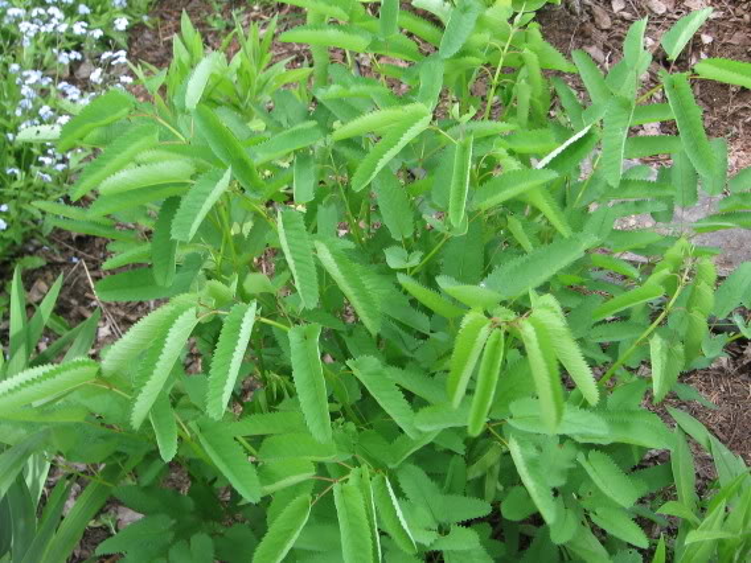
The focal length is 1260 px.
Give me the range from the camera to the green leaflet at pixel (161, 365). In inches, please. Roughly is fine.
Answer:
roughly 26 in
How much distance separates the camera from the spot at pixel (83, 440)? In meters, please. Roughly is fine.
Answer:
roughly 0.84 m
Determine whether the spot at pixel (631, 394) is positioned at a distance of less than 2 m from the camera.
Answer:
yes
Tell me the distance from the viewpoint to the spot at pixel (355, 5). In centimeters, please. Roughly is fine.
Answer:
roughly 84 cm
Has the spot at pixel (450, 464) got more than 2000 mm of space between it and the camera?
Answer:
no
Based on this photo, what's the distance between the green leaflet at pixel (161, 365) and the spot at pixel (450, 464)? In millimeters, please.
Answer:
roughly 248 mm
